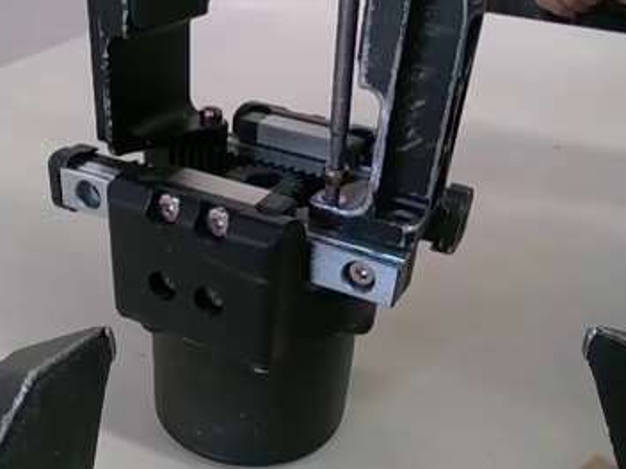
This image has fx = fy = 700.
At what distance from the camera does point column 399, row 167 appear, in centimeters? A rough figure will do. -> ~12 cm
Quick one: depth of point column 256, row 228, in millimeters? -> ~119 mm
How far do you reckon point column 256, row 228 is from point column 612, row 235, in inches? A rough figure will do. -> ~8 in
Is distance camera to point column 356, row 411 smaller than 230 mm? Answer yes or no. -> Yes
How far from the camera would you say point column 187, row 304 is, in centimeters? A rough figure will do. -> ~13 cm
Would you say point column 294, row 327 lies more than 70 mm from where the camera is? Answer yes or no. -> Yes
